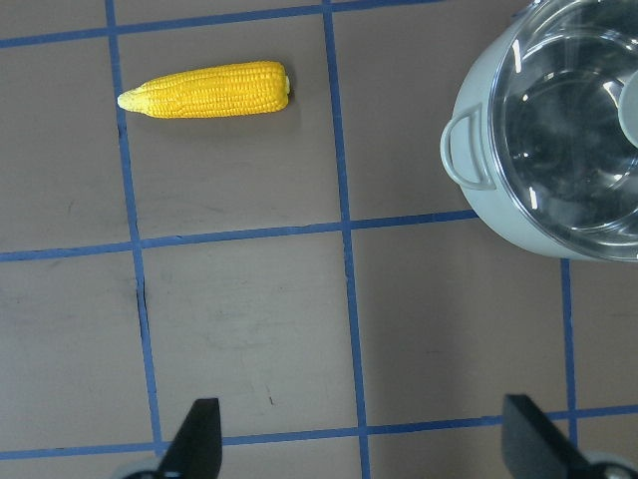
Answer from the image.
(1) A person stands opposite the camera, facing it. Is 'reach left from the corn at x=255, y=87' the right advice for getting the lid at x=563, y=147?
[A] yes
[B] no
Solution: [A] yes
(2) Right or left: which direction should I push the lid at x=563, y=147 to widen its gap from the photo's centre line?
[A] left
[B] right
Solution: [B] right
